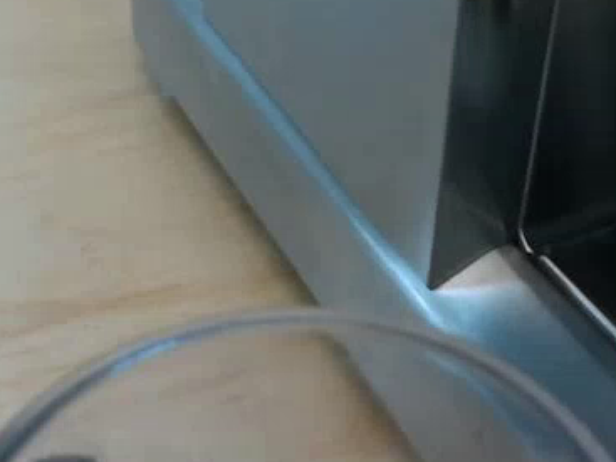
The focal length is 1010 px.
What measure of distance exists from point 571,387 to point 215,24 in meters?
0.141

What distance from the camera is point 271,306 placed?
26.1cm

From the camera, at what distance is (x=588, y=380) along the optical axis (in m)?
0.170

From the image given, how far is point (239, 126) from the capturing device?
0.258 meters

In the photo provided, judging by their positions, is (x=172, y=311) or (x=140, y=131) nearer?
(x=172, y=311)

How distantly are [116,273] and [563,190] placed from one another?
127mm

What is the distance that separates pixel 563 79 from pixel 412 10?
0.029 metres

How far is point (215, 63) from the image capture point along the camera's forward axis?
0.862ft

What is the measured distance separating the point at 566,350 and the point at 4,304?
147 millimetres

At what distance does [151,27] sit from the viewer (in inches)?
12.23

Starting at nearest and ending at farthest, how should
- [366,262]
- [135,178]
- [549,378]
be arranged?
[549,378], [366,262], [135,178]

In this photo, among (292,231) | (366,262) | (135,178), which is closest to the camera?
(366,262)

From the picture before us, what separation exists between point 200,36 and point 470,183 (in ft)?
0.370

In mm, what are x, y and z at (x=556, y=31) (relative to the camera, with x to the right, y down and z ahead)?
(41, -33, 170)

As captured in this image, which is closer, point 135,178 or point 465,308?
point 465,308

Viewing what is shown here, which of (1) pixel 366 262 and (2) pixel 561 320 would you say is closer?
(2) pixel 561 320

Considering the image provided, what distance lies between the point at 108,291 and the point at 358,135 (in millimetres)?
93

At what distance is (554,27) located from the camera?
17.0 cm

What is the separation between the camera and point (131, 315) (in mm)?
257

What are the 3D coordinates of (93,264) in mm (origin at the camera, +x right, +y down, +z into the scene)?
(-57, 9, 271)

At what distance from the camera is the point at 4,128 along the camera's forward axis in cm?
31.9

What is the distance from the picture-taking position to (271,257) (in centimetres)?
27.5

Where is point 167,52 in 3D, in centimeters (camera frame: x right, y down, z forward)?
(-4.1, -5.1, 30.1)
